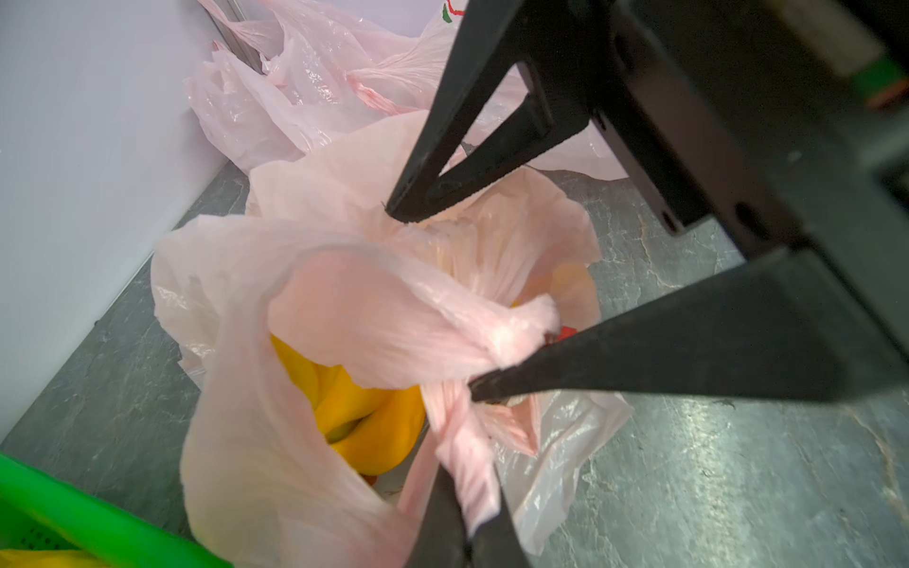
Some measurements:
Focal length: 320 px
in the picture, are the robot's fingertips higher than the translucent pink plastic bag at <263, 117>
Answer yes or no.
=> No.
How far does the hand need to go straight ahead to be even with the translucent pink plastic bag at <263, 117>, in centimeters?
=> That'd be 31.1cm.
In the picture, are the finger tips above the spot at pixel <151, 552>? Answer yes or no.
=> Yes.
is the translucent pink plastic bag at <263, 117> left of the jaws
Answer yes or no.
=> yes
